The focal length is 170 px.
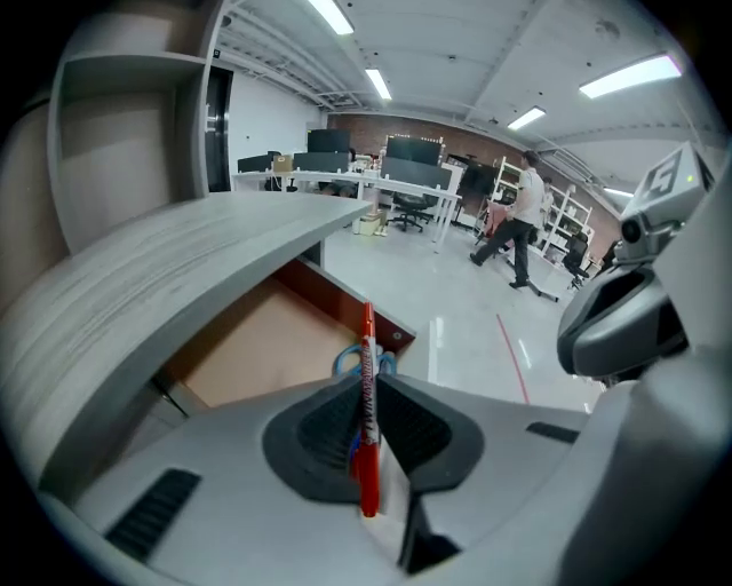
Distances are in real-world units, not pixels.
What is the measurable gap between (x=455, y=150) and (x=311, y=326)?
4924 mm

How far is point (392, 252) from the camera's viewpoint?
2.01 m

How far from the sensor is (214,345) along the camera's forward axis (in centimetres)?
14.1

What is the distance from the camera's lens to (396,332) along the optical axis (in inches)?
8.74

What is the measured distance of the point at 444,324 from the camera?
1145 millimetres

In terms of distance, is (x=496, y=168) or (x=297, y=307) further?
(x=496, y=168)

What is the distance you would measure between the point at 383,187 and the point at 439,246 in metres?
1.04

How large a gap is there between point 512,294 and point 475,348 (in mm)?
1161

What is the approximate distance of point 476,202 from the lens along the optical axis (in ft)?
11.76

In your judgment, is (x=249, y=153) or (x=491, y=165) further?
(x=491, y=165)

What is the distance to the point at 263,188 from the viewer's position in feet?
9.43

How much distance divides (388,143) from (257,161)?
78.70 inches

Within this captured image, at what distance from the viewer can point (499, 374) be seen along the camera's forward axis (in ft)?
2.75

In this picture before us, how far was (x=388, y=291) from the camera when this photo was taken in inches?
54.54

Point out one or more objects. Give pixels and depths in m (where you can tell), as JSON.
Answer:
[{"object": "red pen", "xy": [368, 457]}, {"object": "open drawer", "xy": [270, 343], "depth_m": 0.178}, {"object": "walking person", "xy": [519, 216]}]

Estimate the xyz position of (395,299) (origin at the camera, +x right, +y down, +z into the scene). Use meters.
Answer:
(0.204, 0.056, 1.312)

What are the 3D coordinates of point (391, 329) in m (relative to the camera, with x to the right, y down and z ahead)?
(0.030, 0.048, 0.221)
